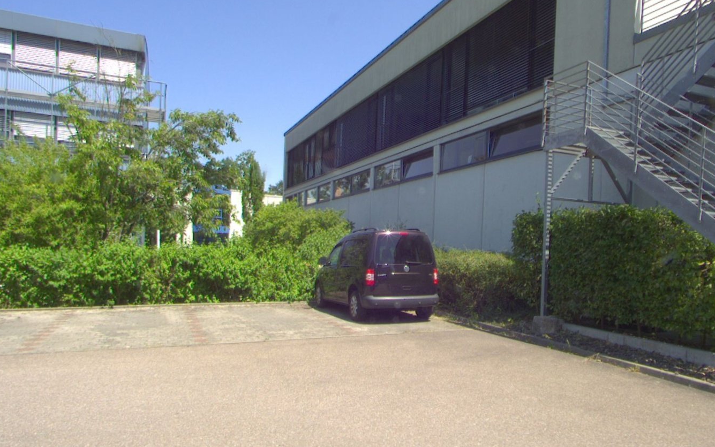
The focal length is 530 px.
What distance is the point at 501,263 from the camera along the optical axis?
11065 mm

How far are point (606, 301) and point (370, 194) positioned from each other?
15977mm

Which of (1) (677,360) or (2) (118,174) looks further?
(2) (118,174)

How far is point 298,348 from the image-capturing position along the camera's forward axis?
783 centimetres

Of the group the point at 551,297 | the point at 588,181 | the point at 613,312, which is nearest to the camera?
the point at 613,312

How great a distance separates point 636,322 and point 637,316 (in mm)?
199

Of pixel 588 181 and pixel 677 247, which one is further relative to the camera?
pixel 588 181

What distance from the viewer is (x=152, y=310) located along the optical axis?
12.1m

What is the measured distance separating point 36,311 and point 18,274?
36.0 inches

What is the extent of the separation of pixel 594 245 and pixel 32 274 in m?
11.7

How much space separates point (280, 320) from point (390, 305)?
2.34 metres

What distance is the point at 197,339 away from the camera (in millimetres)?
8617

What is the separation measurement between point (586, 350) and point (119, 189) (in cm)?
1151

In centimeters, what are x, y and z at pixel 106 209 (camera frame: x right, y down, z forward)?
(-638, -34, 1378)

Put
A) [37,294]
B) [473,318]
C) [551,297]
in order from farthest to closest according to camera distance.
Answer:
1. [37,294]
2. [473,318]
3. [551,297]

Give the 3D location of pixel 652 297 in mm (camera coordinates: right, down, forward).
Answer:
(4102, 990, 7083)

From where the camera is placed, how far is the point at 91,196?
1459 cm

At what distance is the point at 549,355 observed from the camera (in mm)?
7710

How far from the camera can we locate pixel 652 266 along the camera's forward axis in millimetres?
7052

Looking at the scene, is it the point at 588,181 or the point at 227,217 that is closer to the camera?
the point at 588,181

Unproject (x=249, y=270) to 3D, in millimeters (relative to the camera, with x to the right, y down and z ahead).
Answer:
(-2742, 1166, 13570)

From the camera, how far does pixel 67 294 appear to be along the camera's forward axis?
1220 centimetres

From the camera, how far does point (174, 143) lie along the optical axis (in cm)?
1637
